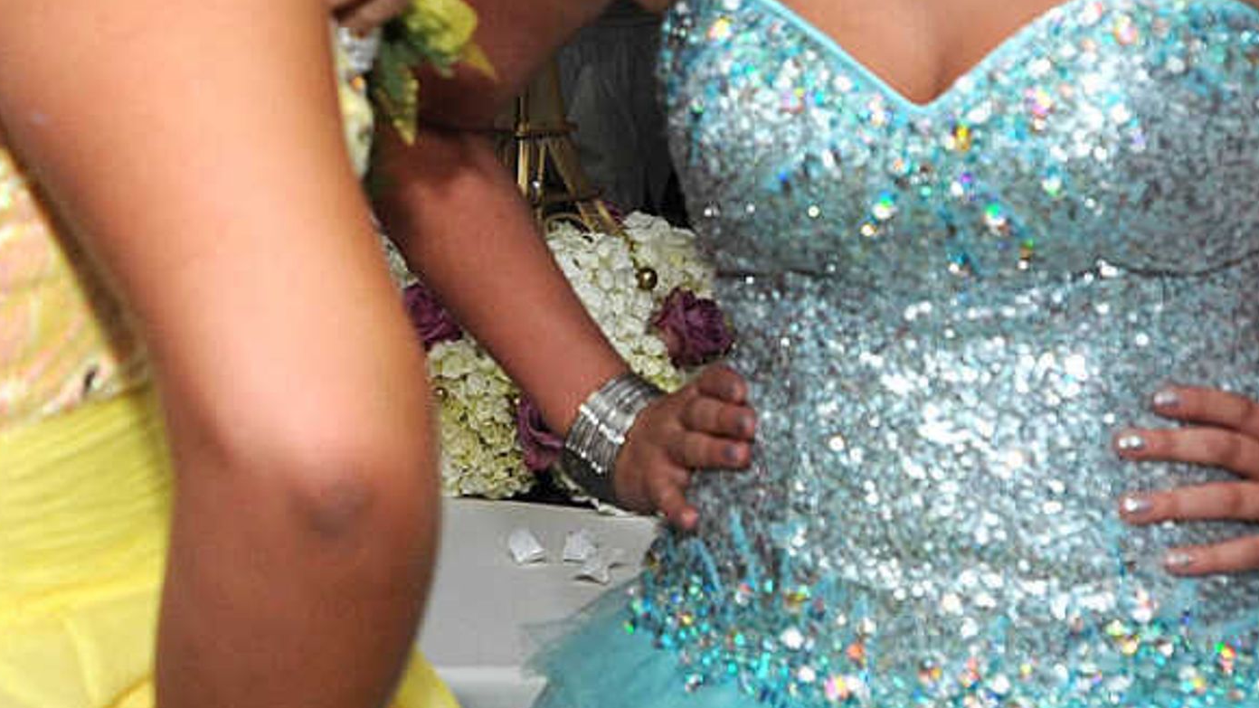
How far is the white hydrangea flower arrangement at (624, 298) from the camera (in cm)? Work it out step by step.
Opposite edges: (432, 386), (722, 311)
Real size ≈ 30.1 cm
Size in the image = √((722 − 432)² + (386 − 311)²) = 300 px
Focal length ≈ 3330 px
Distance from the camera = focal length × real size ÷ size in the image = 3330 × 30.1 ÷ 300 = 334.1 cm
